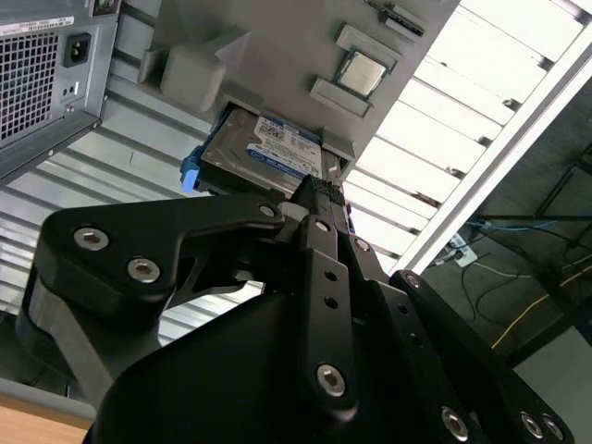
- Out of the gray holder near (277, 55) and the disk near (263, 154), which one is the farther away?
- The gray holder sits farther back.
